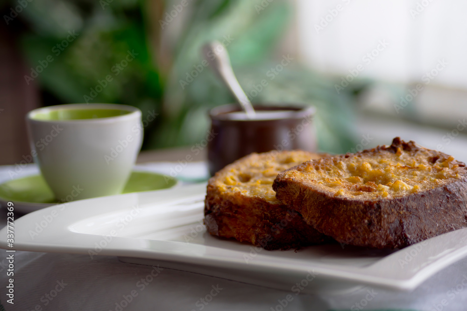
### For the spoon in pot seen at 227,73 and pixel 364,204, how much farther from the camera is the first?
1. 23.1 centimetres
2. 44.9 centimetres
1.

### The white ceramic cup is how far from the camera?
1. 51.8 centimetres
2. 104.9 centimetres
3. 212.5 centimetres
1.

### Please identify which of the brown ceramic pot seen at 258,132 and the slice of french toast seen at 257,203 is nearest the camera.
1. the brown ceramic pot
2. the slice of french toast
2.

### Can you tell how far pixel 191,211 is from the camera?
1. 46.5 centimetres
2. 77.3 centimetres
1.

### Find the distance between pixel 310,194 and the camera.
1. 86.5 centimetres
2. 126.2 centimetres
3. 40.7 centimetres
4. 59.4 centimetres
3.

### Is pixel 408,205 at less than 16 centimetres from the camera?
1. No
2. Yes
1.

### need distance the spoon in pot seen at 227,73 to the brown ceramic pot seen at 258,132
1. 5.5 centimetres
2. 9.3 centimetres
2.

